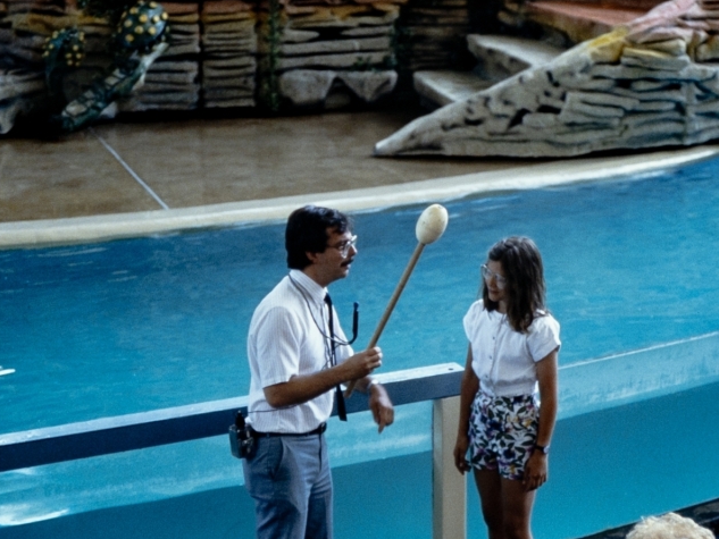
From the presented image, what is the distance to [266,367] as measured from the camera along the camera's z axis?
323 centimetres

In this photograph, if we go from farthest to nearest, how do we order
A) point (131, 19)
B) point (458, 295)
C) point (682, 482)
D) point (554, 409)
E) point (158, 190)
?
point (131, 19) → point (158, 190) → point (458, 295) → point (682, 482) → point (554, 409)

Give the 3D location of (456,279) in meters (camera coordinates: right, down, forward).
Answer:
(0.61, 0.06, 7.95)

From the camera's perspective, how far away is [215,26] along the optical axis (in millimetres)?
11919

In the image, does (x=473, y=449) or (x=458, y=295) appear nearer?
(x=473, y=449)

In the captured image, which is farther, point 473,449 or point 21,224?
point 21,224

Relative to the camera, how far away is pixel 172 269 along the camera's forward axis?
26.4 ft

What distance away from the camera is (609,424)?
429 cm

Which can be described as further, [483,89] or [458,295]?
[483,89]

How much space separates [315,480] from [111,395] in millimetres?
3191

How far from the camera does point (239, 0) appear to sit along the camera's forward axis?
11932 mm

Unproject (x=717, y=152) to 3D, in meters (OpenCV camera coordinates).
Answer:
(3.04, -1.00, 10.62)

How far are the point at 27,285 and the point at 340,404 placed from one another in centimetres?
471

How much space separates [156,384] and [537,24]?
7.20 m

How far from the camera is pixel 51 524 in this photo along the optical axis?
3.45 meters

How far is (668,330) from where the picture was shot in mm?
7173

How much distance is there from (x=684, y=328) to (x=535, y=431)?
3.90 meters

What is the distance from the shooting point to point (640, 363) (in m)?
4.18

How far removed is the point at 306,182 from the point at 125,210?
1475mm

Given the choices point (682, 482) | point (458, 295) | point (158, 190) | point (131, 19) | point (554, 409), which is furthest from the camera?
point (131, 19)

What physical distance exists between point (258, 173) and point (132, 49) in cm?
220

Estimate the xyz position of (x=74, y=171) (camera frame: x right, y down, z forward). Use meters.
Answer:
(-2.22, -0.76, 10.05)

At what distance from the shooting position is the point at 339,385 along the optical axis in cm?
330
